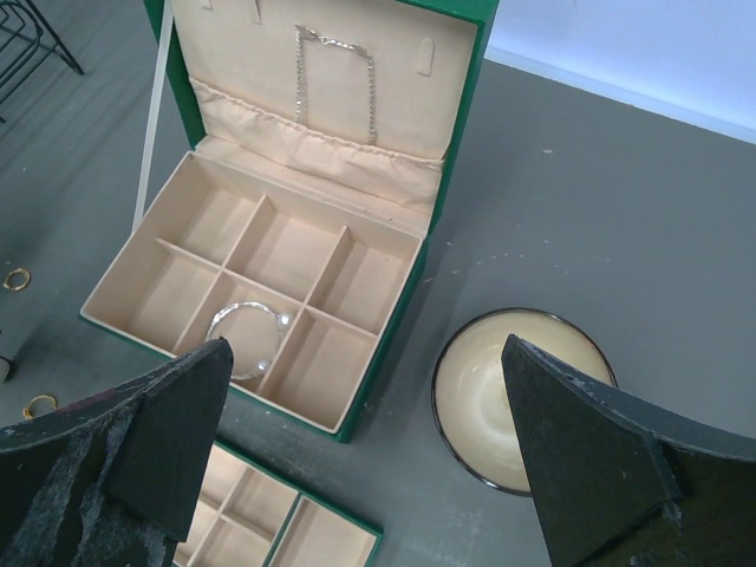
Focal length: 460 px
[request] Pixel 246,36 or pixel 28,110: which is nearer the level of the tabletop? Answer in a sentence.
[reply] Of pixel 246,36 and pixel 28,110, pixel 28,110 is lower.
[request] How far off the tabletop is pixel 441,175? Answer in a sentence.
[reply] Relative to the tabletop, the height of pixel 441,175 is 0.101 meters.
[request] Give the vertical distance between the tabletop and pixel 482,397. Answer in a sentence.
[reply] Relative to the tabletop, the height of pixel 482,397 is 0.015 meters.
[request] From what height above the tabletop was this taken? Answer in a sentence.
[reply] The lens's height over the tabletop is 0.397 meters.
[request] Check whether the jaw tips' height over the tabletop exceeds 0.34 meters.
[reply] no
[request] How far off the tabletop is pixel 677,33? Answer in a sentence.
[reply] Relative to the tabletop, the height of pixel 677,33 is 0.061 meters.
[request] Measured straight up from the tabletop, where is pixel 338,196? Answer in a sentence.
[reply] Pixel 338,196 is 0.060 meters above the tabletop.
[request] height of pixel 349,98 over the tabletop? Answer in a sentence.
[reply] Pixel 349,98 is 0.136 meters above the tabletop.
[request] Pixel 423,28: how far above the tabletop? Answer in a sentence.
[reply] Measured up from the tabletop, pixel 423,28 is at 0.198 meters.
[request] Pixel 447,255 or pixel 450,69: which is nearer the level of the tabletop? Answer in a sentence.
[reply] Of pixel 447,255 and pixel 450,69, pixel 447,255 is lower.
